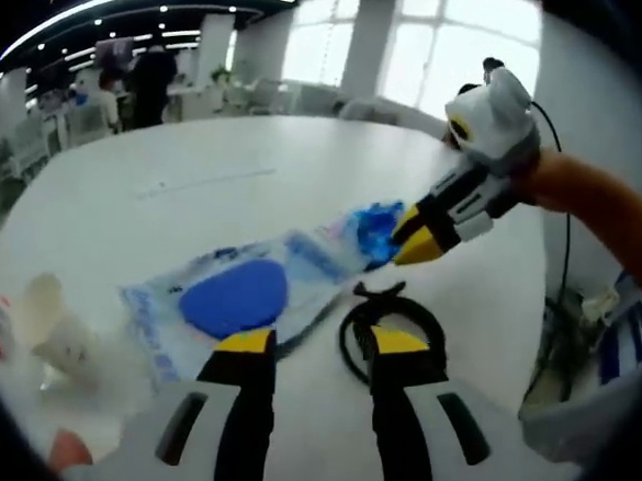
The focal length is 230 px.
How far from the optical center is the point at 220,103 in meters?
2.424

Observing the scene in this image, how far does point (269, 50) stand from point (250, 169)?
200.64 inches

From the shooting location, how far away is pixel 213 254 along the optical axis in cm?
23.8

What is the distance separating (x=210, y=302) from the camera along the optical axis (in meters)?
0.187

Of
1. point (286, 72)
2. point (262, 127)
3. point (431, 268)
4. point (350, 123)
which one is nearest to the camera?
point (431, 268)

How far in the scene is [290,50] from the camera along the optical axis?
3230 millimetres

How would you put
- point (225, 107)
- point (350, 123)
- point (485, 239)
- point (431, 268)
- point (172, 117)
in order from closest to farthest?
point (431, 268) < point (485, 239) < point (350, 123) < point (172, 117) < point (225, 107)

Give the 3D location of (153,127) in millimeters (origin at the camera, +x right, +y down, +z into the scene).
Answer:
(-655, -433, 650)

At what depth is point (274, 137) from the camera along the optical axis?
660mm

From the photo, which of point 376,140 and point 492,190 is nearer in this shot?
point 492,190

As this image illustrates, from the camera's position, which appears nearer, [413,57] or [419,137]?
[419,137]

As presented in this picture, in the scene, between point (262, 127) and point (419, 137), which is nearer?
point (262, 127)

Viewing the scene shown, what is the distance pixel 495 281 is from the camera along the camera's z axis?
0.305 metres

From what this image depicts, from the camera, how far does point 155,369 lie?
124 millimetres

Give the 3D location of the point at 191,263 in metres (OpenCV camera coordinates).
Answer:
(-0.136, 0.025, 0.217)

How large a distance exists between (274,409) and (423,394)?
0.423 ft

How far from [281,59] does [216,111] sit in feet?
7.165

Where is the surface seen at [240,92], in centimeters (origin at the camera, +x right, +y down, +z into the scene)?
(-107.9, -198.1, 253.4)

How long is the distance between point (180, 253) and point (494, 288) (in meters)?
0.447

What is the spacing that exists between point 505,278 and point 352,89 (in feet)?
10.014

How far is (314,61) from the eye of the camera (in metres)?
2.948

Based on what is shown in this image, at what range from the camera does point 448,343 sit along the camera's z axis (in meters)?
0.207

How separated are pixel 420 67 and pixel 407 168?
2.182 m
